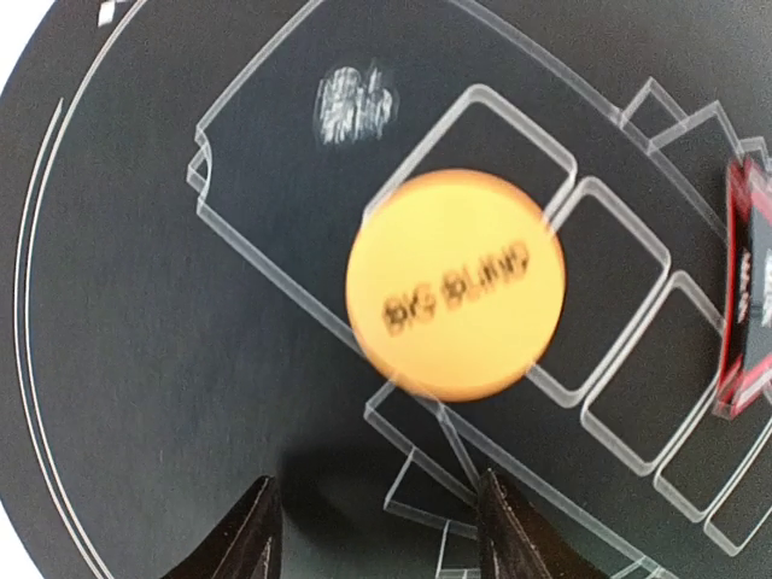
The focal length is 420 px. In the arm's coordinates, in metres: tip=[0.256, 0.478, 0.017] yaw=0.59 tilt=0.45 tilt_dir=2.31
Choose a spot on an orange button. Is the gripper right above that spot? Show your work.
Orange button: pixel (456, 276)
Going straight down, the gripper lands at: (381, 492)
Gap right in the image: about 0.017 m
Gap up in the image: about 0.054 m
Image right, in the arm's axes = (cos(yaw), sin(yaw)) = (cos(0.59), sin(0.59)) = (0.831, 0.556)
Image up, in the arm's axes = (-sin(yaw), cos(yaw)) = (-0.556, 0.831)
Move = gap right * image right + gap up * image up = 0.017 * (0.831, 0.556) + 0.054 * (-0.556, 0.831) = (-0.016, 0.054) m
Goal = tip + move = (0.256, 0.478) + (-0.016, 0.054) = (0.240, 0.532) m
Length of the move = sqrt((-0.016)^2 + 0.054^2) = 0.056 m
Lined up (within 0.02 m)? 0.056 >= 0.02, so no
